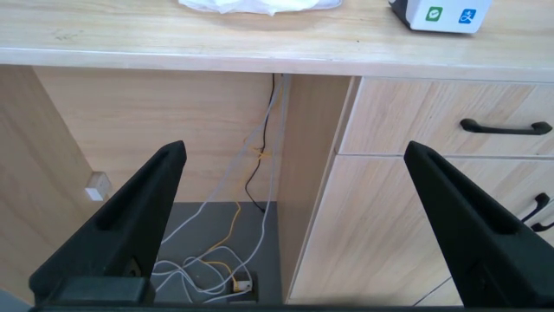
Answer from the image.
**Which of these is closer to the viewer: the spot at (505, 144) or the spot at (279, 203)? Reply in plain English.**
In the comparison between the spot at (505, 144) and the spot at (279, 203), the closer to the camera is the spot at (505, 144).

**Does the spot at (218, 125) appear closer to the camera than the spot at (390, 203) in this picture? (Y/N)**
N

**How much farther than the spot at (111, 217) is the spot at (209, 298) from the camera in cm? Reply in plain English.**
Along the optical axis, the spot at (209, 298) lies beyond the spot at (111, 217) by 93.4 cm.

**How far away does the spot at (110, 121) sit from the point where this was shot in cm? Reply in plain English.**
The spot at (110, 121) is at a depth of 92.8 cm.

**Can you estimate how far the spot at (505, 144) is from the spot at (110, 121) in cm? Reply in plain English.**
Between the spot at (110, 121) and the spot at (505, 144), the distance is 103.6 cm.

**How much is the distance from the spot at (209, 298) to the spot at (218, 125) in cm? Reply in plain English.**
The spot at (218, 125) lies at a distance from the spot at (209, 298) of about 61.9 cm.

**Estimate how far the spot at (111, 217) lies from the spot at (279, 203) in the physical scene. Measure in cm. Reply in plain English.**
The spot at (279, 203) and the spot at (111, 217) are 105.9 cm apart.

